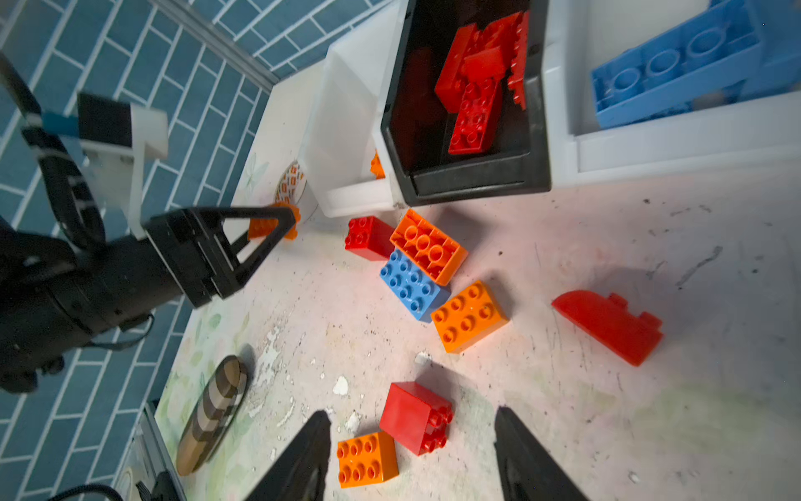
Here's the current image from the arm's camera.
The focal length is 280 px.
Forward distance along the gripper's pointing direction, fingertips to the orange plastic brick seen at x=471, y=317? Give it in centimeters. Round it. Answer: approximately 10 cm
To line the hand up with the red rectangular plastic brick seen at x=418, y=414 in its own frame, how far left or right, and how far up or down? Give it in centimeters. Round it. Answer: right 1 cm, down 9 cm
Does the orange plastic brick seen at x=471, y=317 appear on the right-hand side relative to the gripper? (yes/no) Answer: yes
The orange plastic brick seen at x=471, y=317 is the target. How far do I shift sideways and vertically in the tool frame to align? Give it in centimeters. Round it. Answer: right 5 cm, down 4 cm
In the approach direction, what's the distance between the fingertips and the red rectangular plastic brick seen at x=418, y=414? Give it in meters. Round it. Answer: approximately 0.07 m
